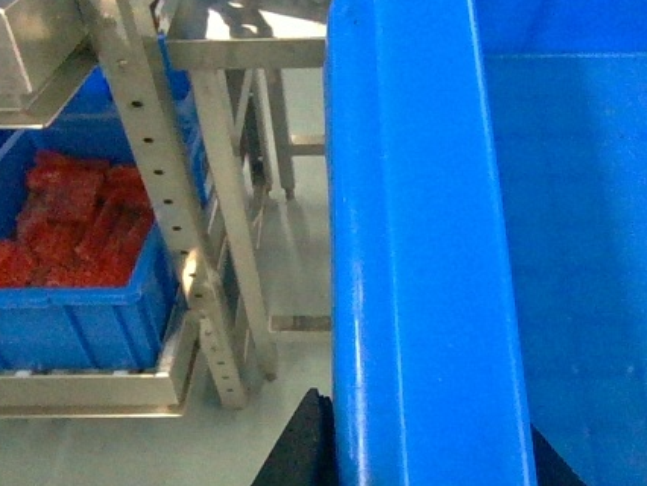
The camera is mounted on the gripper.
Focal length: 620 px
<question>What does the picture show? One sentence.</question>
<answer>A close view of a large, glossy blue surface in front of metal frames, with a blue bin holding red packages on the left.</answer>
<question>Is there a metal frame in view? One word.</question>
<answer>Yes</answer>
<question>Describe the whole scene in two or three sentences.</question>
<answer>A shiny blue object fills much of the right side, with dark gripper parts at the bottom edge. Behind it are metal frames with holes in one upright, standing on a grey-green floor. On the left, a blue bin filled with red packages sits on a low metal support.</answer>
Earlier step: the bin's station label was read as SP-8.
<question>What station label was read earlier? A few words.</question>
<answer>Station label SP-8</answer>
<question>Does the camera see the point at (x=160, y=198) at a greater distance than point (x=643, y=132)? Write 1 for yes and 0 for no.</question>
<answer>1</answer>
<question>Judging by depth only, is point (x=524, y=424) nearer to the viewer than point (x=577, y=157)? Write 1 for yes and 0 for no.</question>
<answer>1</answer>
